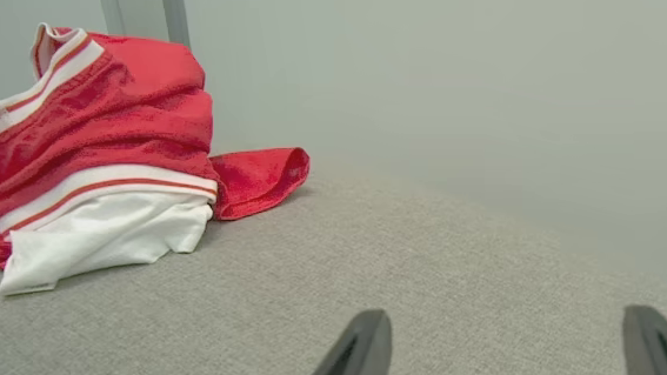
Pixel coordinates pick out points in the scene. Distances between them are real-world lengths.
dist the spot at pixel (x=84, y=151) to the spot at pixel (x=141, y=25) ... 87 centimetres
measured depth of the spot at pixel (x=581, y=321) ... 30 centimetres
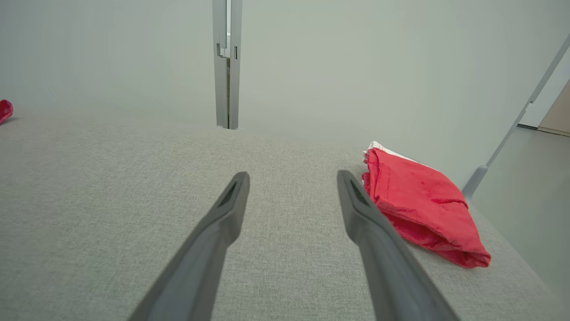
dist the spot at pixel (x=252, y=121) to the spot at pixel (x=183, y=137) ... 40 centimetres
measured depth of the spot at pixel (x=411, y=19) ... 61 centimetres
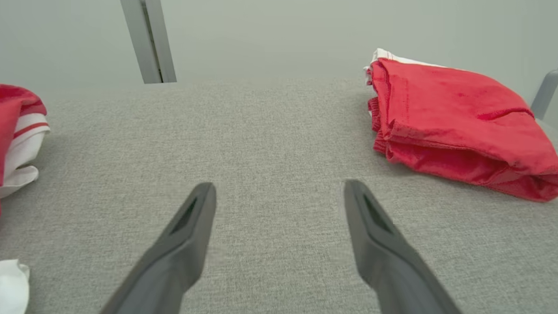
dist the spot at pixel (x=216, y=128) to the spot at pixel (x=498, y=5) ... 76 centimetres
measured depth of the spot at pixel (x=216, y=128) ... 32 centimetres
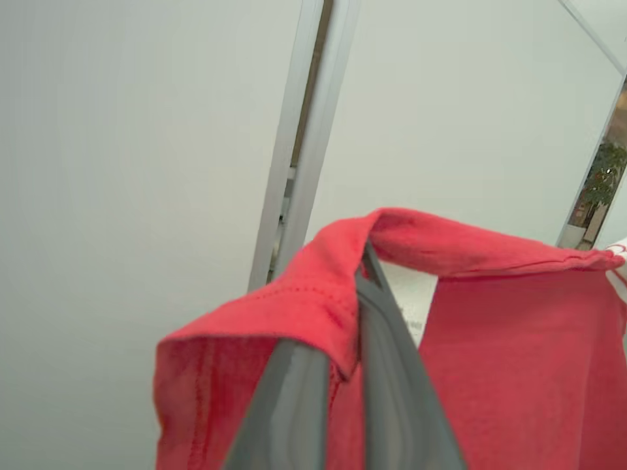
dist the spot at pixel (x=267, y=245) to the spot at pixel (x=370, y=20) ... 39 centimetres
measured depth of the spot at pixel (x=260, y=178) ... 47 centimetres
